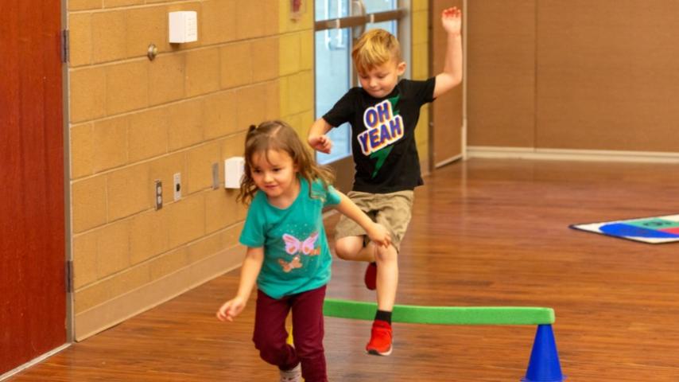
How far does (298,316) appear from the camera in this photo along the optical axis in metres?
3.33

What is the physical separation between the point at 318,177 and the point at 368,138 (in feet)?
1.95

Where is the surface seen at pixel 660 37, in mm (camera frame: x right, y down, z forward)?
(2263, -1085, 8445)

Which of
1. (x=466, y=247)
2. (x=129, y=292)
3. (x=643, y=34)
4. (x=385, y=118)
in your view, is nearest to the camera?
(x=385, y=118)

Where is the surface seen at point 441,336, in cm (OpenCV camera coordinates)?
(37, 53, 436)

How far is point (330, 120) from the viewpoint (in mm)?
3875

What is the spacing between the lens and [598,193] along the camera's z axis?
7.41 meters

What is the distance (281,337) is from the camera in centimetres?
334

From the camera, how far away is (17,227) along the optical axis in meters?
3.89

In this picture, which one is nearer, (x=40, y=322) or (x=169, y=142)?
(x=40, y=322)

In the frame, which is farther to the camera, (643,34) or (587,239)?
(643,34)

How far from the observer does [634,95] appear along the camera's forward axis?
28.2 feet

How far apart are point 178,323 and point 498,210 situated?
9.36 feet

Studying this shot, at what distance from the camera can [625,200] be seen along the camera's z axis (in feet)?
23.4

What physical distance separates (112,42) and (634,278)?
246 centimetres

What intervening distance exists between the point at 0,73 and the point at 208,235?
169 centimetres

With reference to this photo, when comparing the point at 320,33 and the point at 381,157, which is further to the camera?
the point at 320,33

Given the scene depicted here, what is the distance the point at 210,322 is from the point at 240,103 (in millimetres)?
1257

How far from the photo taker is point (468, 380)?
383 centimetres

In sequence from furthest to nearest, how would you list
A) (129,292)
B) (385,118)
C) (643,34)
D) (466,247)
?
(643,34), (466,247), (129,292), (385,118)

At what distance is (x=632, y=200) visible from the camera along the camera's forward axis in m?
7.16

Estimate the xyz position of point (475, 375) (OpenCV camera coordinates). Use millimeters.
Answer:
(443, 598, 3887)

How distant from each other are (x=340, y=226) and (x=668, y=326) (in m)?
1.37
